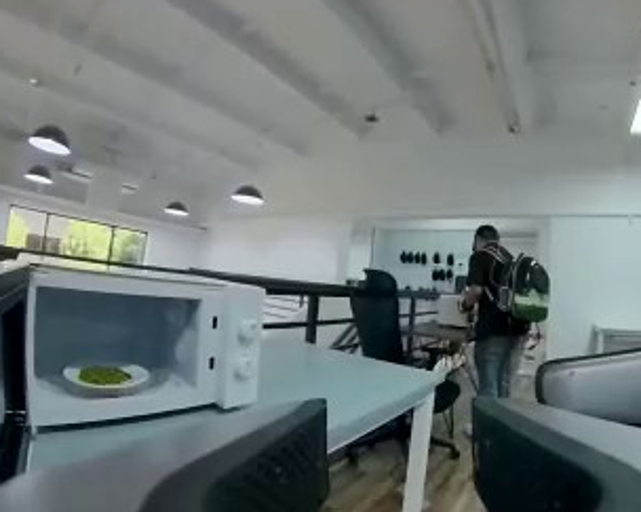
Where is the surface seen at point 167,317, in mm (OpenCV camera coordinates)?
(-347, 136, 719)

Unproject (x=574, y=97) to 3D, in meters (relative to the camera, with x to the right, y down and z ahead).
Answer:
(2.975, -1.977, 2.794)

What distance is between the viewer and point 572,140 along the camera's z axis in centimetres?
339.7

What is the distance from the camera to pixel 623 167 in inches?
114.21

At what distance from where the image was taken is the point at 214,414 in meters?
0.617

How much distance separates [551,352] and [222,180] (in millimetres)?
6741

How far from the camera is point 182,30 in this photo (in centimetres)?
332.8

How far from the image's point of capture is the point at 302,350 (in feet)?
4.319

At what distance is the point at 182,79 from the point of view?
168.26 inches

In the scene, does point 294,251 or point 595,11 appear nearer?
point 595,11

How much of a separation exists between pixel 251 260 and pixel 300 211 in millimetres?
1421

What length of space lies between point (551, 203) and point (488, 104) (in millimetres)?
1668

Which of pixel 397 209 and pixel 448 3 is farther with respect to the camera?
pixel 397 209

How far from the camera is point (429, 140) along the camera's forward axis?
16.265ft

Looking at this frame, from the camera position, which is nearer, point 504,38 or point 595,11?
point 595,11

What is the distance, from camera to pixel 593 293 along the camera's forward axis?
3.124 meters

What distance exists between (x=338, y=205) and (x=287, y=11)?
345.1 centimetres
